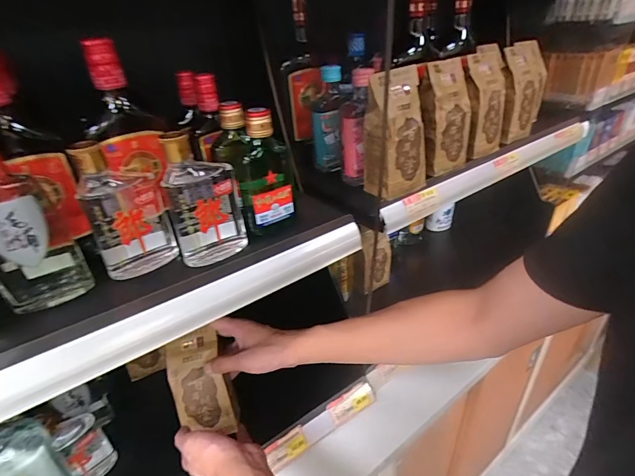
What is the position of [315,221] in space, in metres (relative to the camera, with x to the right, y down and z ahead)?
(-0.002, -0.022, 0.475)

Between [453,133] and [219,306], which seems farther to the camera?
[453,133]

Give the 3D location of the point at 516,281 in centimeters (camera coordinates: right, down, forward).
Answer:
(18.9, 4.2, 34.8)

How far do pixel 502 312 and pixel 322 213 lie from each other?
238 millimetres

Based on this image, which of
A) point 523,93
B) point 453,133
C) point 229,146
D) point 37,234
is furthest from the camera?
point 523,93

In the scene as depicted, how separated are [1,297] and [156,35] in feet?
1.500

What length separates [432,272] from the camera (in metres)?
0.875

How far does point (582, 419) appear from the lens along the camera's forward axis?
4.318 feet

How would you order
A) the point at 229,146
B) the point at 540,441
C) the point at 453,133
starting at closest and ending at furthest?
the point at 229,146 < the point at 453,133 < the point at 540,441

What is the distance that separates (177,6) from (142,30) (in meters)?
0.106

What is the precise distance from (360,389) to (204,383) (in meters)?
0.239

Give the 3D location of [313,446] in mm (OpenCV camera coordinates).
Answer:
(-5, 296, 521)

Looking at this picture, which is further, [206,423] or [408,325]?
[206,423]

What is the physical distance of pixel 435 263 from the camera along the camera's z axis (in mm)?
879

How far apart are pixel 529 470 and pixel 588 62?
1190 mm

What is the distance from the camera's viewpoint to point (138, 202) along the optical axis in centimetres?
34.0

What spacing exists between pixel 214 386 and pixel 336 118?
1.340ft

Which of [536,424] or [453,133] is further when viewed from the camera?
[536,424]

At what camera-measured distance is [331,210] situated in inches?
18.97

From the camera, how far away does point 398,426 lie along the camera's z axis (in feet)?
1.790

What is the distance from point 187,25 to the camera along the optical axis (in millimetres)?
541

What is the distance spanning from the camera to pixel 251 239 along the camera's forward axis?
412 mm

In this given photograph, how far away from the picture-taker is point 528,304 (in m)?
0.346
